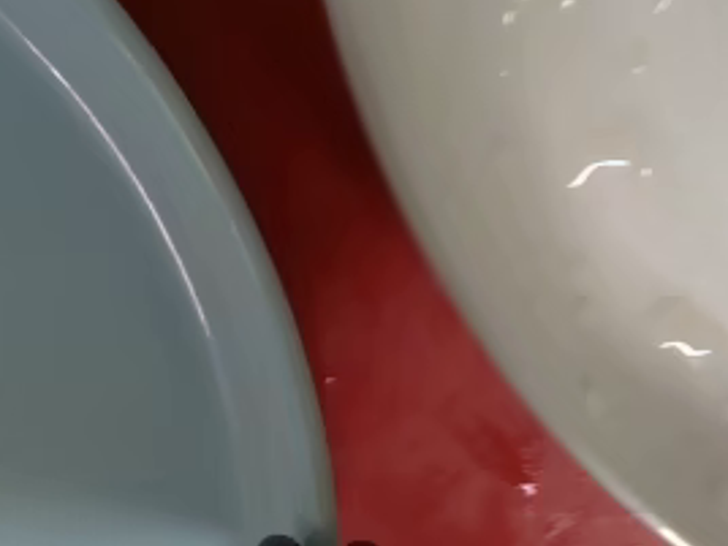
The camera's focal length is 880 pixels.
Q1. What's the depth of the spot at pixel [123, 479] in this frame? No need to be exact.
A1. 11 cm

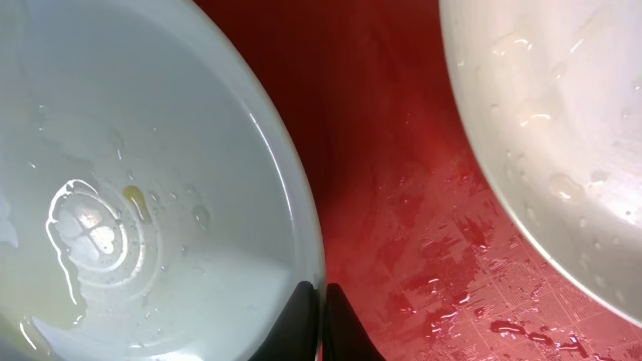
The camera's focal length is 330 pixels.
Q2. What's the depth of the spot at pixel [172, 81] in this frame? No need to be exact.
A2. 10 cm

